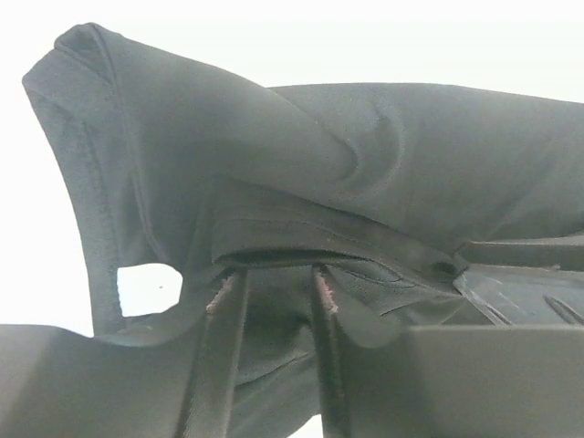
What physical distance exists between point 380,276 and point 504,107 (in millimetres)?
128

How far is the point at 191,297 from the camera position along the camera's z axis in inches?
3.93

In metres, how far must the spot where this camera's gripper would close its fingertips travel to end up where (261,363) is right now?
0.05

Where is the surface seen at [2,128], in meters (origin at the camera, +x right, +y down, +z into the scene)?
(-0.092, -0.030, 0.113)

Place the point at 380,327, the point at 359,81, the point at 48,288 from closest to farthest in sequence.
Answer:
1. the point at 380,327
2. the point at 48,288
3. the point at 359,81

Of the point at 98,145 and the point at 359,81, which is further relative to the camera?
the point at 359,81

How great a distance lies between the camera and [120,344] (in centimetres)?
4.2

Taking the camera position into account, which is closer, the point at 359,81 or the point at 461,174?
the point at 359,81

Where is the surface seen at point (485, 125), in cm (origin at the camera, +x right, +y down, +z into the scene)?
(11.4, -5.7, 20.9)

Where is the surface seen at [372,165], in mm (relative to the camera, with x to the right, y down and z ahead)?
(39, -27, 172)

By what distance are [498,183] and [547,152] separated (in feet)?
0.16

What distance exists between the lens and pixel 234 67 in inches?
5.42

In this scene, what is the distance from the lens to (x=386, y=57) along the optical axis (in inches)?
6.55

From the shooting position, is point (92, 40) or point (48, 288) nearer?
point (92, 40)

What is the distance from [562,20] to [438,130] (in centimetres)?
11.0

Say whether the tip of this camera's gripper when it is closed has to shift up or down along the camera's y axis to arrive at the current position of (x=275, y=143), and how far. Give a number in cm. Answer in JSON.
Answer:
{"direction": "up", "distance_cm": 4.9}

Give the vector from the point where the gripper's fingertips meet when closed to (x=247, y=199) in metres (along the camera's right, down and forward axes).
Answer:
(-0.013, -0.026, 0.002)

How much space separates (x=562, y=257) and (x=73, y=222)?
0.684 feet

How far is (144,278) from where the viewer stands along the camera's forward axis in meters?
0.15

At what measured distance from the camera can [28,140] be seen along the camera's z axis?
4.63 inches

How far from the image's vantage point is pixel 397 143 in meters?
0.17

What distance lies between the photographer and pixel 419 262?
0.20 metres

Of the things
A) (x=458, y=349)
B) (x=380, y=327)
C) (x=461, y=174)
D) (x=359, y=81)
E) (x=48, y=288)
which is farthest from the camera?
(x=461, y=174)

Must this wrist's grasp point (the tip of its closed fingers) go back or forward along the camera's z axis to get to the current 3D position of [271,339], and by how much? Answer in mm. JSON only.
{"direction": "forward", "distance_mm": 22}

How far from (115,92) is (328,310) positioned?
0.10 meters

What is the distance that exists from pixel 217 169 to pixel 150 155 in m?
0.03

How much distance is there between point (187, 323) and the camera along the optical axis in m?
0.08
